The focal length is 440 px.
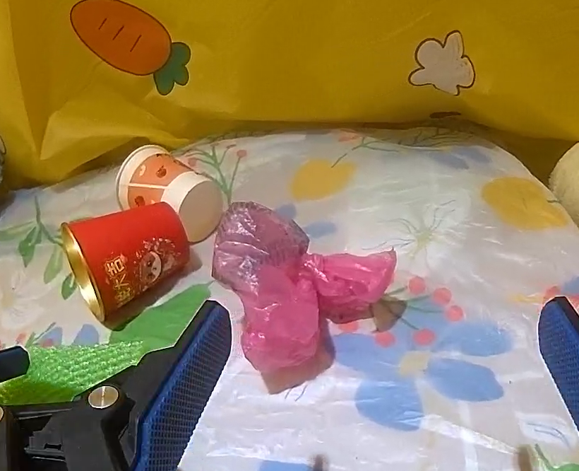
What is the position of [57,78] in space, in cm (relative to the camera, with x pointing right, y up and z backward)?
(-27.7, 16.7, -43.1)

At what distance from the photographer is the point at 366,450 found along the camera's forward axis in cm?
19.2

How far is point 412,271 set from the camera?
0.285 metres

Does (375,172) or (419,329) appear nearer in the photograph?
(419,329)

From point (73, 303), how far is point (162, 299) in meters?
0.082

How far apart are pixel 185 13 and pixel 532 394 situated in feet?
1.494

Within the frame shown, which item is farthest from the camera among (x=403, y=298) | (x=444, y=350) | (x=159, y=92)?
(x=159, y=92)

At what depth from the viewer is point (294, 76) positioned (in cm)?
40.2

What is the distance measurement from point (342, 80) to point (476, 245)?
0.200m

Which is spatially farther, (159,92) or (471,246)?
(159,92)

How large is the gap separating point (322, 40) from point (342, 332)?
25.3 centimetres

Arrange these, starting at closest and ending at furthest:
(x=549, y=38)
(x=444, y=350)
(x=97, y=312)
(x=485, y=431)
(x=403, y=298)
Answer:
(x=485, y=431) → (x=444, y=350) → (x=403, y=298) → (x=97, y=312) → (x=549, y=38)

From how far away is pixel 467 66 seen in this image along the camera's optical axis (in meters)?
0.344

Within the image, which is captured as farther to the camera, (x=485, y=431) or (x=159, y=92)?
(x=159, y=92)

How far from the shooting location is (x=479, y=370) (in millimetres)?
214

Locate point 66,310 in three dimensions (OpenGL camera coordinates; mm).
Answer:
(-181, -61, -314)

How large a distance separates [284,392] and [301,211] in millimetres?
183

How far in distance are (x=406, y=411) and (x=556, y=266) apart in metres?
0.153

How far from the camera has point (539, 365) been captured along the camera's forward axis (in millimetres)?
206

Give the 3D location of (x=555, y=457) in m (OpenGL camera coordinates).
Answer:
(0.118, -0.111, -0.159)

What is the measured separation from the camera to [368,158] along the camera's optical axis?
0.400m

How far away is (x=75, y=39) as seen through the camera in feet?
1.410

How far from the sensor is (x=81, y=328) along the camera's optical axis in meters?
0.295
